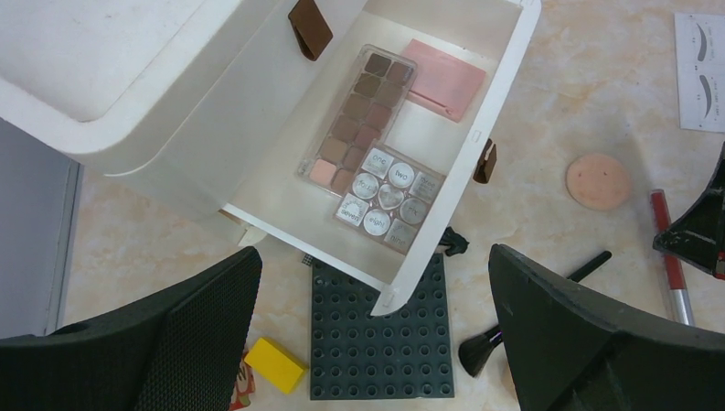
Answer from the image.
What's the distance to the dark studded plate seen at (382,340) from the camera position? It's about 358 mm away.
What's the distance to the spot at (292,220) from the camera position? It's about 321 mm away.
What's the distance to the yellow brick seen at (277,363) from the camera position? It's about 348 mm away.
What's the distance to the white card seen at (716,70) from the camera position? It's about 413 mm away.
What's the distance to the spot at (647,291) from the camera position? It's about 355 mm away.
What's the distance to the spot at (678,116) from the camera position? It's about 403 mm away.
